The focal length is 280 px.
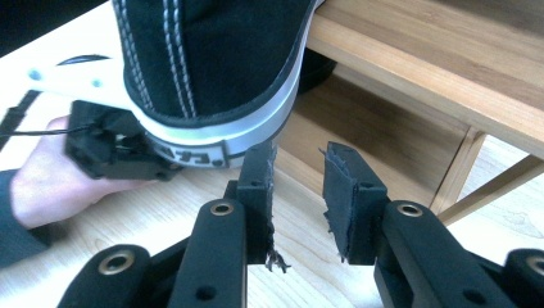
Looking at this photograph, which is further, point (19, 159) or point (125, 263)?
point (19, 159)

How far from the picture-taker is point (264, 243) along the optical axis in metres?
0.079

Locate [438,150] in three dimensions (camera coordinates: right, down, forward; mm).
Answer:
(203, -3, 339)

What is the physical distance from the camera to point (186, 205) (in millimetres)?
311

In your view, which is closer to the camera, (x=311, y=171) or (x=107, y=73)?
(x=107, y=73)

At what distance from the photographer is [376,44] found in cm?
16.2

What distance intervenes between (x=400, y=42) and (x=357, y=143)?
18.7cm

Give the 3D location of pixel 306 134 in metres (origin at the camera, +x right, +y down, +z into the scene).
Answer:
(0.044, -0.025, 0.355)

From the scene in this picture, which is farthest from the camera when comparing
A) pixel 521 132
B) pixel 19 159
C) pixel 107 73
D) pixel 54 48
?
pixel 54 48

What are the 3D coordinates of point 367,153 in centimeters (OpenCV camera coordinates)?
(11.7, 0.0, 33.9)

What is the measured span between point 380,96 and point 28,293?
45.4 centimetres

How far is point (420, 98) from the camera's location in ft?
0.489

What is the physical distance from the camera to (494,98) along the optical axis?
0.461 feet

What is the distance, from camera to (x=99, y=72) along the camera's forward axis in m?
0.172

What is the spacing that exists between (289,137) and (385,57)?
20.3cm

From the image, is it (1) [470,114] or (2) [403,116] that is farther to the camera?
(2) [403,116]

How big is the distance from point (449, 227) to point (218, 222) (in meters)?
0.314

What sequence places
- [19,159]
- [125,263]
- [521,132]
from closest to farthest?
[125,263] < [521,132] < [19,159]

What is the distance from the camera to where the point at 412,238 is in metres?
0.060

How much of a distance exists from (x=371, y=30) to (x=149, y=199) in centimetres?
27.8

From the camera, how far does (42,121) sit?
37.5cm

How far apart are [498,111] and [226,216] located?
145 millimetres

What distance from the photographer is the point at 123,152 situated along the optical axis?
219mm
